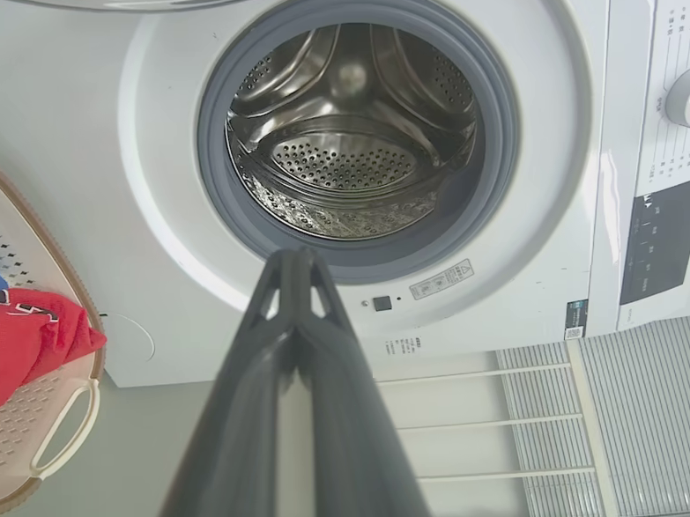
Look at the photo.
How big is the depth gap between point (578,221) and point (433,48)? It's 6.9 cm farther away.
Depth estimate for point (167,215), please. That's 50.9 cm.
Estimate the real-world distance between point (167,215) and point (630,128). I get 50.7 cm.
Kindly provide the distance between point (137,156) and point (627,143). Estimated: 51.6 cm.
Is point (221,116) in excess of 63 cm from the lens? No.
How far is point (627,143) from me, looking through this camera? Depth: 43.5 cm.
I'd like the distance from the camera to point (630,128). Somewhere near 42.7 cm.
